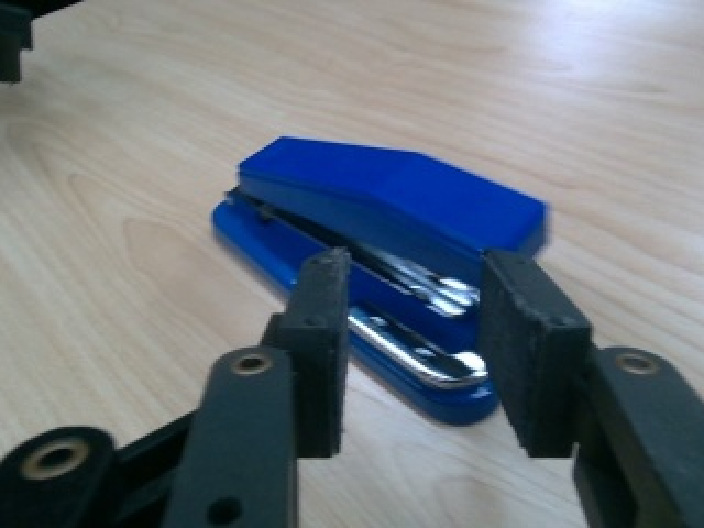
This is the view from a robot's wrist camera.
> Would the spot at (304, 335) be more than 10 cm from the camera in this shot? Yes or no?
no
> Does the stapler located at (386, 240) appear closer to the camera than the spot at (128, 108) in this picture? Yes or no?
yes
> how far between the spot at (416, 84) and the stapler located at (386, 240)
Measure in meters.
~0.172 m
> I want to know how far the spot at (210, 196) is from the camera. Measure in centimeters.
~22.4 cm
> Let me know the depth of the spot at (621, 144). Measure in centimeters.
~20.7 cm
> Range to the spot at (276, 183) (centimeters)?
~16.4 cm
